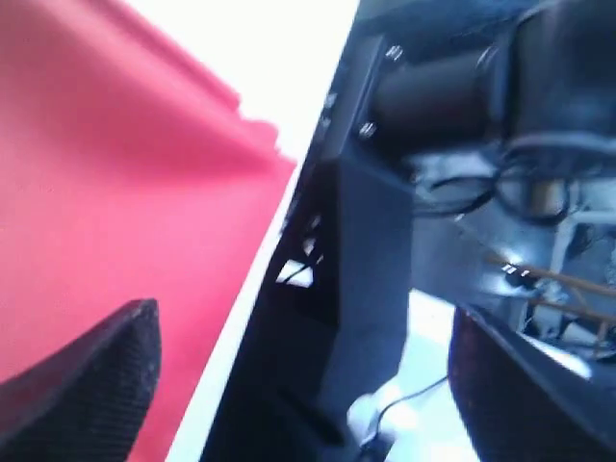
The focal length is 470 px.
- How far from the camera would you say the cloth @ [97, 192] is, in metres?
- It's about 0.243 m away.
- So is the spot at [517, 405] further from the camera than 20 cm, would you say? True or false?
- False
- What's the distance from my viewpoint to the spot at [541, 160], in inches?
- The depth is 11.1 in.
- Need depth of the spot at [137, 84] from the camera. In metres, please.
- About 0.255 m from the camera.
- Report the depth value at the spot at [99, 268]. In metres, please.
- About 0.245 m.
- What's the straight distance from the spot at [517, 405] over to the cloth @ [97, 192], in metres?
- That's roughly 0.217 m.
